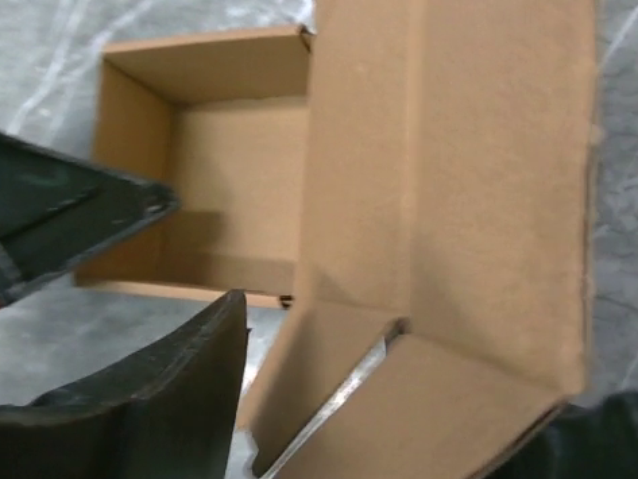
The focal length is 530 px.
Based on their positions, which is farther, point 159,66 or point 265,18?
point 265,18

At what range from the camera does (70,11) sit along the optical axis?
33.3cm

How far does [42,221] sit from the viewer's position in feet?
0.687

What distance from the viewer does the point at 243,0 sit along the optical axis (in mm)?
292

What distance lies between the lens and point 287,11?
282 mm

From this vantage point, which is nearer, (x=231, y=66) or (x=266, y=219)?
(x=231, y=66)

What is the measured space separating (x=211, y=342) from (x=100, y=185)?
143mm

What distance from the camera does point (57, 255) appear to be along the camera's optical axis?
0.688 feet

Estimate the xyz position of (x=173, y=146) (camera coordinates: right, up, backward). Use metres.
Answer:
(-0.080, 0.051, -0.294)

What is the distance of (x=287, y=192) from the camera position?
0.267 metres

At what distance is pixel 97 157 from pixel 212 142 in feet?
0.200

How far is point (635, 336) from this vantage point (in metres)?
0.213

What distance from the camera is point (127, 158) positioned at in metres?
0.267

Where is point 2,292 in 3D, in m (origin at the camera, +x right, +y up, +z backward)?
(-0.114, -0.019, -0.191)

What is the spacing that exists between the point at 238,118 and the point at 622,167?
18.6 centimetres

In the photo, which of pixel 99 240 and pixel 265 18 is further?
pixel 265 18

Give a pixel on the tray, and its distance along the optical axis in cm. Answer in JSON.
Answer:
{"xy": [228, 176], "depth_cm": 28.0}

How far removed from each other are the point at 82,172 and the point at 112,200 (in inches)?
0.64
